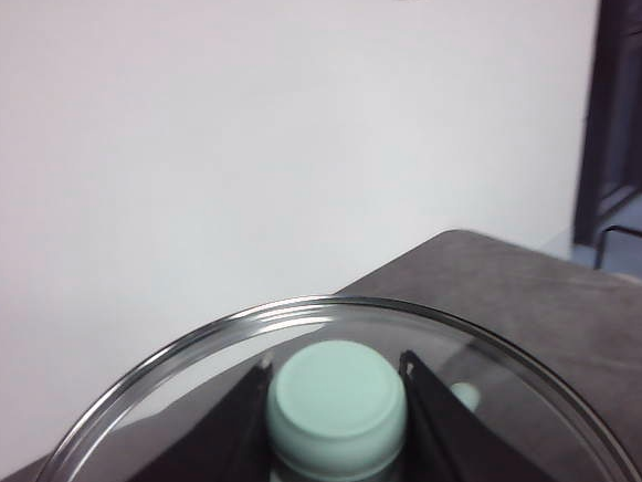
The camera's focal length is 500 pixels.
estimated 3D distance, the lid at (172, 366) to the spot at (618, 326): 0.780 meters
the spot at (618, 326) distance from lens: 0.754 meters
distance camera to the lid at (172, 366): 0.163 meters
distance camera to the spot at (22, 416): 0.607 meters
the spot at (70, 153) distance from viewpoint: 0.558 meters
the spot at (159, 258) or the spot at (353, 336) in front: the spot at (353, 336)
deeper of the spot at (589, 449) and the spot at (341, 50): the spot at (341, 50)
